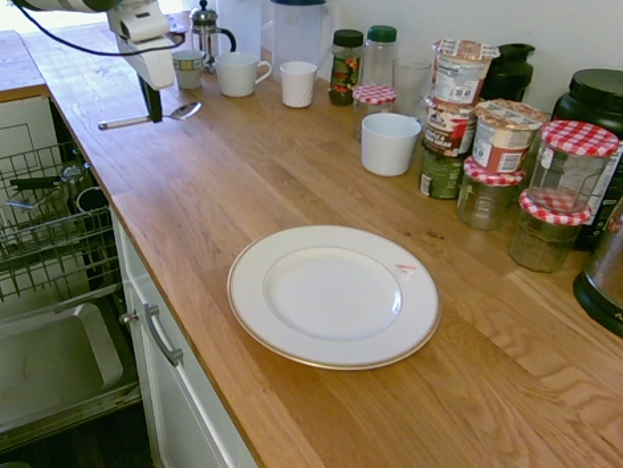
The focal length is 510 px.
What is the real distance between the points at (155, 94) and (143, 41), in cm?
13.6
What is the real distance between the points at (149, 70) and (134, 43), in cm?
4.6
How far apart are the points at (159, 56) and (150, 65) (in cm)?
2.0
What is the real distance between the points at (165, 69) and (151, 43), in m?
0.044
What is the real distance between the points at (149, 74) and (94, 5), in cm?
13.0
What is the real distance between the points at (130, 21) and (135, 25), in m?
0.013
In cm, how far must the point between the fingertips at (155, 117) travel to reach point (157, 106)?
2.9
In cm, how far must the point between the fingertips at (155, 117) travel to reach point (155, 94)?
5.4
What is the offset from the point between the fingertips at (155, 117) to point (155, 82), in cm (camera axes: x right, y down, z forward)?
2.7, -3.0, -14.3
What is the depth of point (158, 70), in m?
0.793
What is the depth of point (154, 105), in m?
0.915
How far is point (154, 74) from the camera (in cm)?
79.4
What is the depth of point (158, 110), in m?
0.927
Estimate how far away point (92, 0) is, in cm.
68.9
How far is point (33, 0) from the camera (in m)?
0.723
